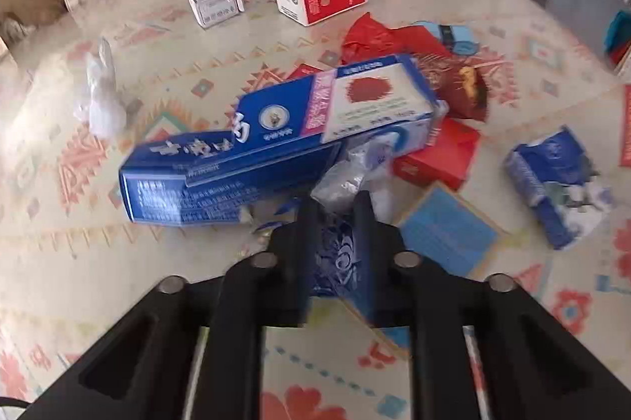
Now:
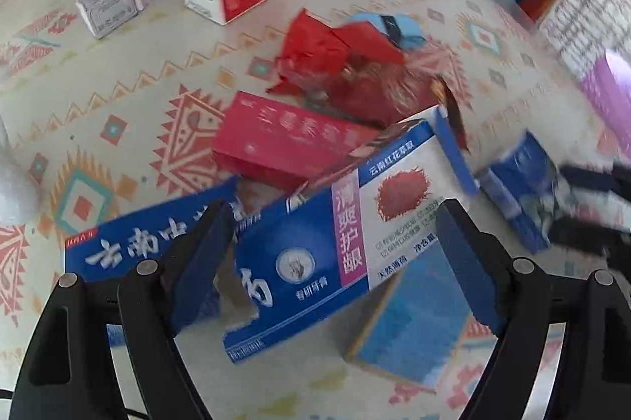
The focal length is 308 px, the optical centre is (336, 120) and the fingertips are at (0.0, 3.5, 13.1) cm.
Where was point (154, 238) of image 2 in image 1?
[207, 147]
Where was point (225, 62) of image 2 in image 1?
[303, 51]
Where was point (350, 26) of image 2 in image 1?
[406, 28]
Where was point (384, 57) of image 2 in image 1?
[428, 50]
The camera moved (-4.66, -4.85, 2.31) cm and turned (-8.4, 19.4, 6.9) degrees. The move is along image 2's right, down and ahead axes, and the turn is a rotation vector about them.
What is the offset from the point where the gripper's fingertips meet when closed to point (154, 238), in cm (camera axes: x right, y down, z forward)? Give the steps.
Same point in image 1: (207, 147)
Lens distortion: too large to triangulate
Estimated depth ≈ 11.2 cm
Right of the camera ≈ -8.1 cm
Down from the camera ≈ 5.3 cm
From the fingertips = (right, down, depth) − fingertips = (-8.1, 5.3, 11.2) − (0.0, 3.5, 13.1) = (-8.1, 1.8, -1.9) cm
Would the fingertips close on that exact spot? no
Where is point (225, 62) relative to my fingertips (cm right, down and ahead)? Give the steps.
Same point in image 1: (303, 51)
Lens distortion: small
With the camera's turn undone = (303, 51) rotated by (8.4, -19.4, -6.9) degrees = (172, 3)
Shift in y = 3 − 62 = -59 px
Pixels from centre = 3 − 120 = -117 px
Depth = (focal length × move down − pixels from centre × move ahead) / shift = (308 × (-4.85) − (-117) × 2.31) / (-59) = (-1493.8 − (-270.27)) / (-59) = -1223.53 / (-59) = 20.7 cm
Right of the camera ≈ -7.9 cm
Down from the camera ≈ -4.2 cm
From the fingertips = (right, down, depth) − fingertips = (-7.9, -4.2, 20.7) − (0.0, 3.5, 13.1) = (-7.9, -7.7, 7.6) cm
Would the fingertips close on that exact spot? no
